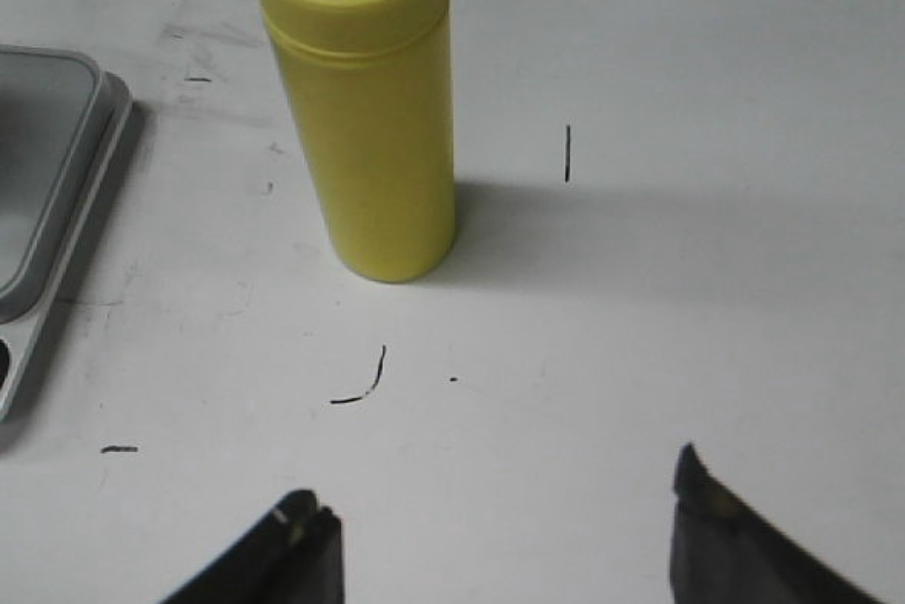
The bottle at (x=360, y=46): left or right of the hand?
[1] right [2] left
2

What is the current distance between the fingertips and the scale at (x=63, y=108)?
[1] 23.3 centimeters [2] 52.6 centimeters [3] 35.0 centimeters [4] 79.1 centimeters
3

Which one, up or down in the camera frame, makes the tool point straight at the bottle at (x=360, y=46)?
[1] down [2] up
2

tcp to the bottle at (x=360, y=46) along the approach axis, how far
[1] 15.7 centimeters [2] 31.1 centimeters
1

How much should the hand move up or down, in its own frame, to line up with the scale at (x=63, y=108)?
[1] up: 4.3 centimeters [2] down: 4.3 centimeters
1

